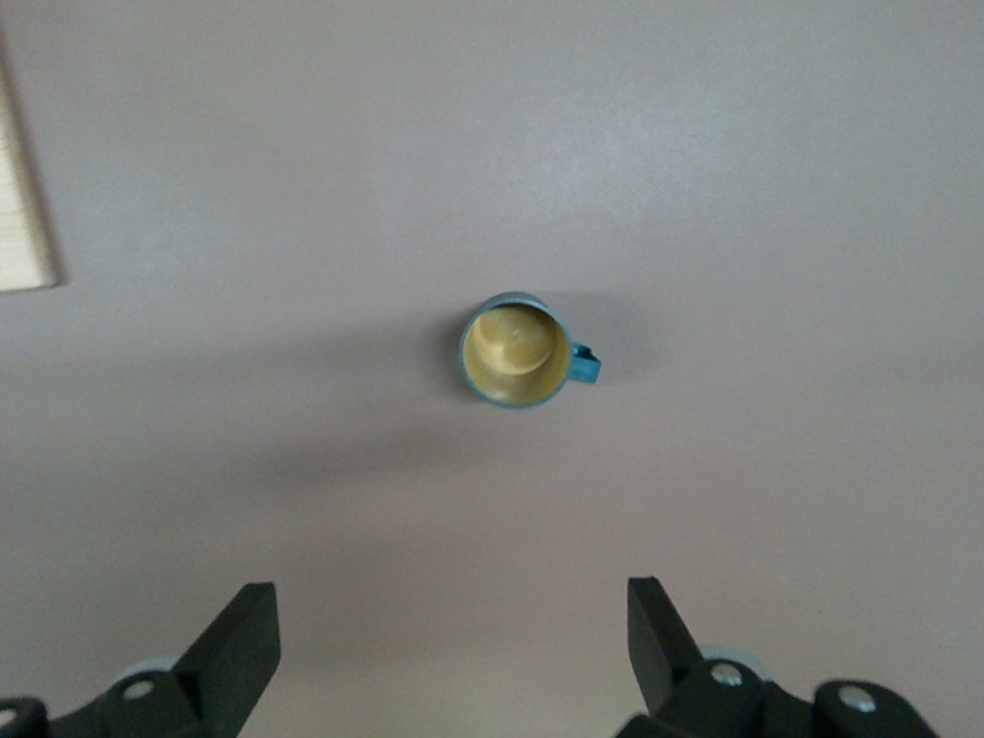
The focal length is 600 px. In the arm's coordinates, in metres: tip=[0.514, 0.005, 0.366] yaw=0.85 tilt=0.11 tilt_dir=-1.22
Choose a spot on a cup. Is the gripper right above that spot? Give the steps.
Cup: at (521, 351)
Going straight down, the gripper lands at: (500, 350)
Offset right in the picture ≈ 0.019 m
Offset up in the picture ≈ -0.001 m
Picture right, in the arm's axes = (cos(yaw), sin(yaw)) = (cos(0.85), sin(0.85)) = (0.660, 0.751)
Picture up, in the arm's axes = (-sin(yaw), cos(yaw)) = (-0.751, 0.660)
Move = offset right * picture right + offset up * picture up = 0.019 * (0.660, 0.751) + (-0.001) * (-0.751, 0.660) = (0.013, 0.014) m
Target = tip + move = (0.514, 0.005) + (0.013, 0.014) = (0.527, 0.019) m
Length of the move = sqrt(0.013^2 + 0.014^2) = 0.019 m
Lined up (within 0.02 m)? 0.019 < 0.02, so yes
